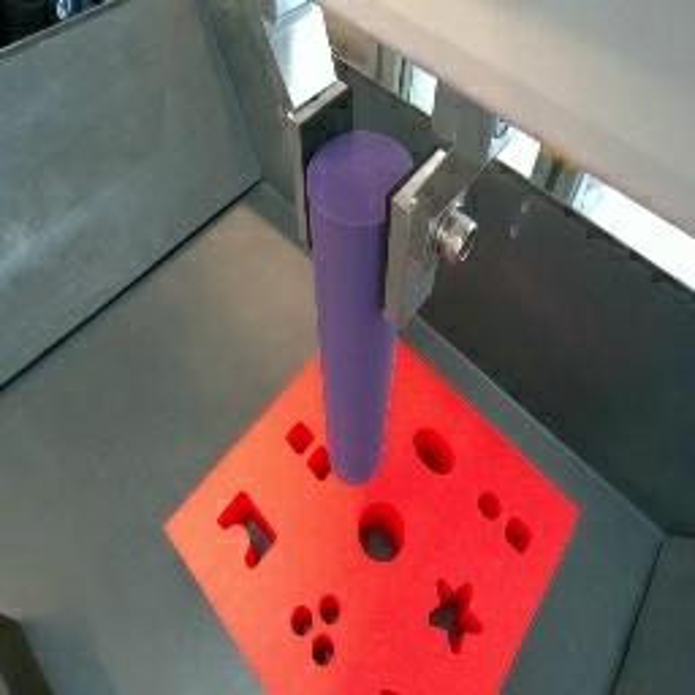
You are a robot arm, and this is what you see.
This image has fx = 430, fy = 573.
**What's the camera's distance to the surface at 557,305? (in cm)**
Around 34.0 centimetres

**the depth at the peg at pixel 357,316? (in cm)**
Around 14.5 centimetres

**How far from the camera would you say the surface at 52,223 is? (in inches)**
Around 17.1 inches

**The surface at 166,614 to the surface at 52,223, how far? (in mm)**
Around 317 millimetres

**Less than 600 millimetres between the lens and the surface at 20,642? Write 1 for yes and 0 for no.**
1

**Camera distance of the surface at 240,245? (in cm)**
Around 51.7 centimetres

